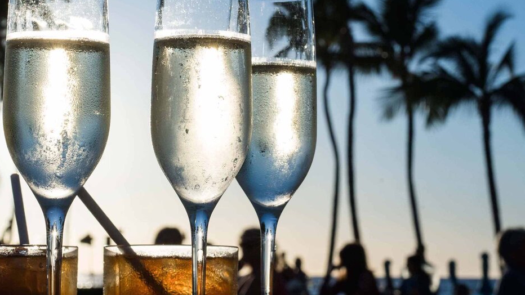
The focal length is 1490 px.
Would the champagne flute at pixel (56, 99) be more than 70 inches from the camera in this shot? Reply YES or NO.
NO
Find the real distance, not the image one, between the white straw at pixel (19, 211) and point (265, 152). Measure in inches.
Point (265, 152) lies at a distance from the white straw at pixel (19, 211) of about 5.7 inches.
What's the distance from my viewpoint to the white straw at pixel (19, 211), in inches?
The white straw at pixel (19, 211) lies at roughly 33.6 inches from the camera.
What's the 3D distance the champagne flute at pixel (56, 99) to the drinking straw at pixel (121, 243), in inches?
The distance of the champagne flute at pixel (56, 99) from the drinking straw at pixel (121, 243) is about 5.0 inches.
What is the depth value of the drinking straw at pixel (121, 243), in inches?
The scene depth at the drinking straw at pixel (121, 243) is 33.0 inches.
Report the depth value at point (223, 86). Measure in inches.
In camera coordinates, point (223, 86) has a depth of 30.2 inches.
